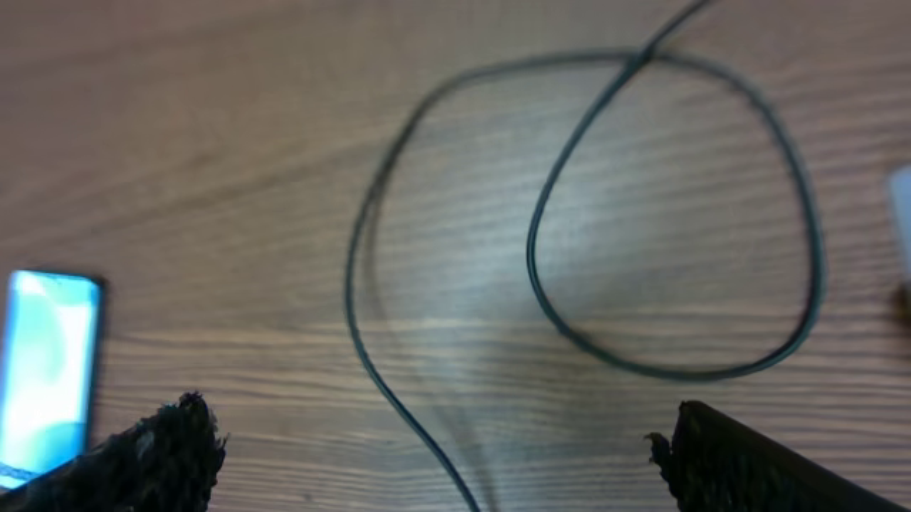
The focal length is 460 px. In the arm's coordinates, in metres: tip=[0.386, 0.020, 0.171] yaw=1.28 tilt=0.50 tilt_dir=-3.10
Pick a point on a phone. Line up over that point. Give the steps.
Phone: pixel (54, 303)
Going straight down, the gripper lands at: (507, 326)
Error right in the image ~ -0.323 m
Error up in the image ~ 0.008 m
Image right, in the arm's axes = (cos(yaw), sin(yaw)) = (cos(1.28), sin(1.28)) = (0.287, 0.958)
Image up, in the arm's axes = (-sin(yaw), cos(yaw)) = (-0.958, 0.287)
Move = error right * image right + error up * image up = -0.323 * (0.287, 0.958) + 0.008 * (-0.958, 0.287) = (-0.100, -0.307) m
Goal = tip + move = (0.386, 0.020) + (-0.100, -0.307) = (0.286, -0.287) m
Distance to move = sqrt((-0.100)**2 + (-0.307)**2) = 0.323 m
Lined up before moving (within 0.02 m)? 0.323 >= 0.02, so no
